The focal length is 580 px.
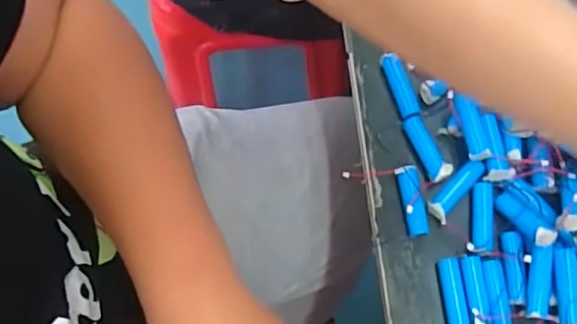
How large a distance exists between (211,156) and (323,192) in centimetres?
11.1

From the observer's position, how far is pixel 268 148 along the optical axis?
0.565 m

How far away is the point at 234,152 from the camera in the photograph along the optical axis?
56.5cm

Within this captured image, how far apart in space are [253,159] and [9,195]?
255 mm

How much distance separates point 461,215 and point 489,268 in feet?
0.141

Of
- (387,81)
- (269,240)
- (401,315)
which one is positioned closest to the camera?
(401,315)

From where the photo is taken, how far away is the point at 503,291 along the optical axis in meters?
0.379

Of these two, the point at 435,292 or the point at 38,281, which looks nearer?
the point at 38,281

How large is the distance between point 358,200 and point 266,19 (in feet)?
0.910

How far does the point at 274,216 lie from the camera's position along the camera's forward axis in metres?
0.549

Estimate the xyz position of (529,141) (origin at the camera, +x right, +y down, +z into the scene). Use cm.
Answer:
(17.3, -1.5, 41.0)

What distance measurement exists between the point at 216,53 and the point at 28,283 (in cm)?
62.6

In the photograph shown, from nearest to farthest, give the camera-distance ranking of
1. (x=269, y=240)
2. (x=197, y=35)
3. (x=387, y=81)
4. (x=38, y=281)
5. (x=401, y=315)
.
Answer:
(x=38, y=281) → (x=401, y=315) → (x=387, y=81) → (x=269, y=240) → (x=197, y=35)

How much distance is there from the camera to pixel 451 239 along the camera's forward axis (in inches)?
16.01

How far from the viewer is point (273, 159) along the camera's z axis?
0.556 m

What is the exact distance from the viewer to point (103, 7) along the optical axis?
402 millimetres

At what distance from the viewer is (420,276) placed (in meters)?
0.406

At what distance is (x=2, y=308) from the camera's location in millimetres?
326

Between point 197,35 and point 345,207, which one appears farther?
point 197,35

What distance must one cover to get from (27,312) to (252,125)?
307 mm

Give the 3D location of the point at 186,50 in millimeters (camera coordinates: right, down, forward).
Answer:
(-147, -160, 885)

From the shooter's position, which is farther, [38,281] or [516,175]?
[516,175]

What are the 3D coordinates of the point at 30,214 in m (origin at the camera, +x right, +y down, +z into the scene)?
(-0.146, 0.031, 0.342)
